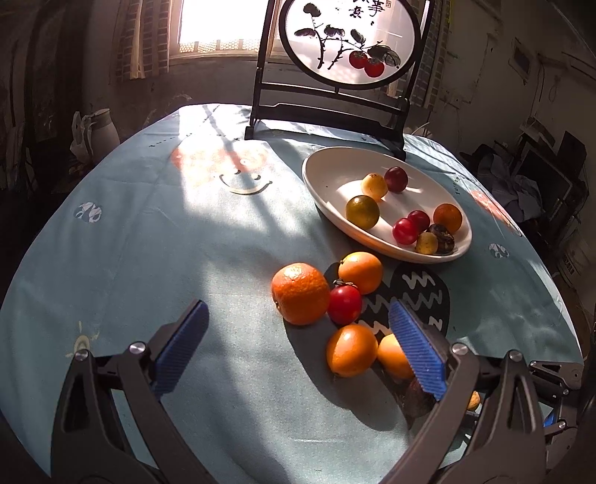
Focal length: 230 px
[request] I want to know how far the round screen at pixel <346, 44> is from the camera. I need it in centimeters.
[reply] Maybe 35.4 cm.
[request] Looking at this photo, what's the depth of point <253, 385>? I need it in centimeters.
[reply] I'd say 13.1 cm.
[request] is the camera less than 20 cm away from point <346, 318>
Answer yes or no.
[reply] Yes.
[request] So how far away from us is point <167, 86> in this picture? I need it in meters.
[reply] 0.826 m, roughly.
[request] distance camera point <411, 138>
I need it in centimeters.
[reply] I'd say 64.3 cm.
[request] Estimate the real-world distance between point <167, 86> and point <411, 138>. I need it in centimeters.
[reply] It comes to 113.0 cm.
